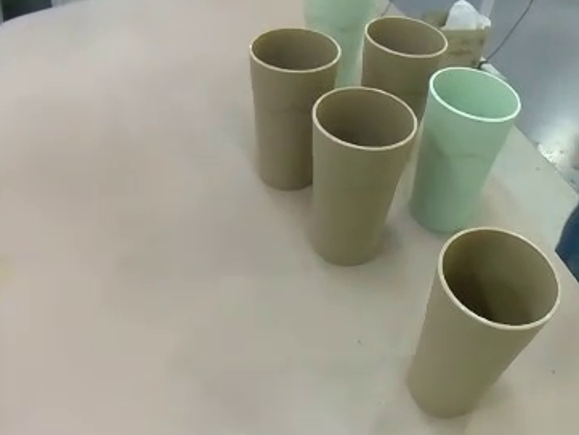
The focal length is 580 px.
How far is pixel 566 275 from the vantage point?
1.873 ft

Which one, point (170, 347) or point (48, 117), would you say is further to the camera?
point (48, 117)

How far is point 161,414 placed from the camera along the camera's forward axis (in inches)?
17.96

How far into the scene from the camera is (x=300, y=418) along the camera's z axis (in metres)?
0.456

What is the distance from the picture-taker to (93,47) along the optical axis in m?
0.857

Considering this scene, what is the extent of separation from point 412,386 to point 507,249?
149mm

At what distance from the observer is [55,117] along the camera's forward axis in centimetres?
73.1

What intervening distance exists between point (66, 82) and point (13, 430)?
52.1 cm

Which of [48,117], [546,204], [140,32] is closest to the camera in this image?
[48,117]

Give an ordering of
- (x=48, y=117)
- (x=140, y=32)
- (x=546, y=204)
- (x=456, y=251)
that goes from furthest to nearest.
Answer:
(x=546, y=204) → (x=140, y=32) → (x=48, y=117) → (x=456, y=251)

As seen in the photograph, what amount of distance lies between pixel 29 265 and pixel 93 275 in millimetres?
77

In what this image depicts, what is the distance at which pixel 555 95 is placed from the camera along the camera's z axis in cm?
245.7

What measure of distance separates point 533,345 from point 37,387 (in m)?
0.466

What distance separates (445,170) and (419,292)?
123mm

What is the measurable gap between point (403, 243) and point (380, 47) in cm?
20.5

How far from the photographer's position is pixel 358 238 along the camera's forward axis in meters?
0.537

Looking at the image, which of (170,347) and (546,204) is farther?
(546,204)

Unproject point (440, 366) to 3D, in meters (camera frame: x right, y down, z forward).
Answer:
(0.111, 0.110, 0.406)

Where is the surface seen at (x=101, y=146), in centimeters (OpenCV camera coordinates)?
(-23.3, -9.1, 68.8)

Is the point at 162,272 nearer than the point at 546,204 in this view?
Yes

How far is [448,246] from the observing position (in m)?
0.382

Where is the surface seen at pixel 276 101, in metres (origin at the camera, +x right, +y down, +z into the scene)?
(-0.014, -0.111, 0.548)

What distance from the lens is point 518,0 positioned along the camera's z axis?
3212 mm
